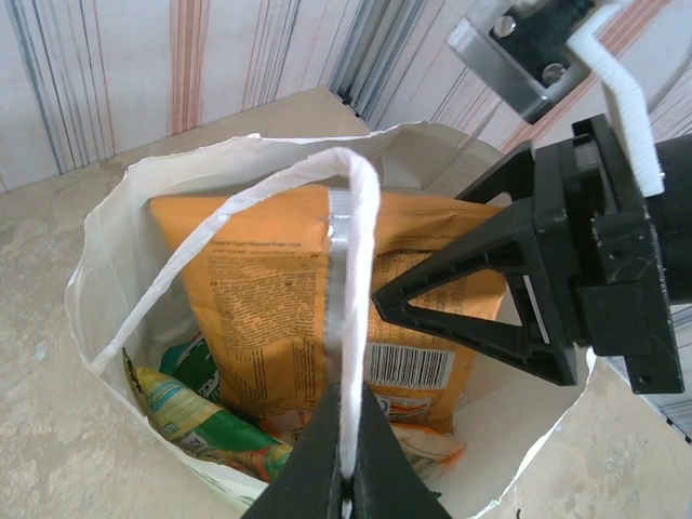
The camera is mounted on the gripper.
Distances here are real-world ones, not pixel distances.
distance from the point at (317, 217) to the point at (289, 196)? 0.015 m
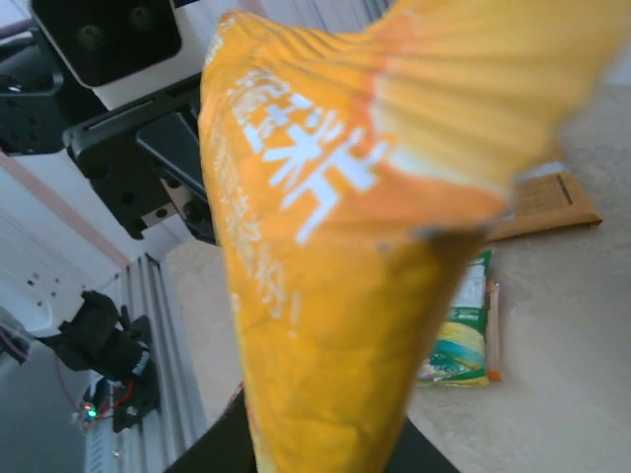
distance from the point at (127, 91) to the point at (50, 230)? 0.723 m
